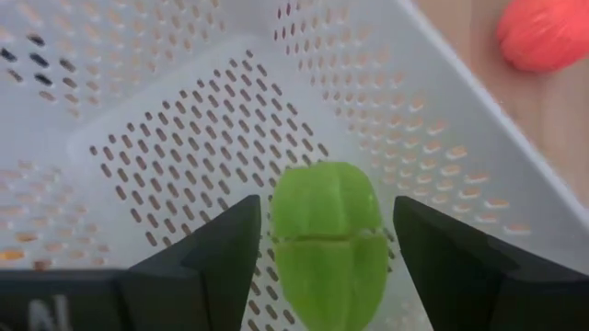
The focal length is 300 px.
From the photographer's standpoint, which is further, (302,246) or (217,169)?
(217,169)

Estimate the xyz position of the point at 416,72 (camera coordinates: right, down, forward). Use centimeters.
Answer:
(4.3, -3.2, 10.3)

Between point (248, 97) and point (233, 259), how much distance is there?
11.0 cm

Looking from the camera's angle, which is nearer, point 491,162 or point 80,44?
point 491,162

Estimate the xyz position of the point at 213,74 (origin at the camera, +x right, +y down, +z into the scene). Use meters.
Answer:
(-0.046, -0.050, 0.168)

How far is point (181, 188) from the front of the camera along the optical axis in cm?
15.6

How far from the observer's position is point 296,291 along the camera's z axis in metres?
0.127

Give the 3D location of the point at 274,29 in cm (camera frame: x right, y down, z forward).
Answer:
(-1.0, -7.3, 16.3)

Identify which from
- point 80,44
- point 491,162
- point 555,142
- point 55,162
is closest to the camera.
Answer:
point 491,162

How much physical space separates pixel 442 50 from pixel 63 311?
4.14 inches

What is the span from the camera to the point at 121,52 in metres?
0.137

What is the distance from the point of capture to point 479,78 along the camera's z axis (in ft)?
0.616

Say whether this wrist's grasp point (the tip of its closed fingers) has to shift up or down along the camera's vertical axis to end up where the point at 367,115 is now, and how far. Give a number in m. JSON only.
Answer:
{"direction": "up", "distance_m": 0.041}

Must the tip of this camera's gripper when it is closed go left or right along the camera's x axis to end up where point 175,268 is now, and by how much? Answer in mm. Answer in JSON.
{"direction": "left", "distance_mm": 33}

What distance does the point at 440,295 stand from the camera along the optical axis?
3.14 inches

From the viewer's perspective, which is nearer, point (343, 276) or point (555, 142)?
point (343, 276)

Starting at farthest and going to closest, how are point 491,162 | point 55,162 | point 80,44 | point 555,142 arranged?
point 555,142
point 55,162
point 80,44
point 491,162

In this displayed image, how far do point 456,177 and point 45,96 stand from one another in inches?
6.95

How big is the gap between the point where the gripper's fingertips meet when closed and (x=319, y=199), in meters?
0.018

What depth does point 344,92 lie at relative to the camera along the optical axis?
5.71 inches

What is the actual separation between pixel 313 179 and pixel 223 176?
0.054 meters

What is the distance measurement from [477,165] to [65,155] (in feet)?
0.624

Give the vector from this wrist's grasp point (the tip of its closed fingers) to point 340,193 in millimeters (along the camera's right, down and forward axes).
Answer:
(9, -6, 18)

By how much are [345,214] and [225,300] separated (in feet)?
0.211

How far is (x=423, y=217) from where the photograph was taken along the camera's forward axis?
87 millimetres

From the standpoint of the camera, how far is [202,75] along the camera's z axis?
0.168 m

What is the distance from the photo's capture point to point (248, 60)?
172mm
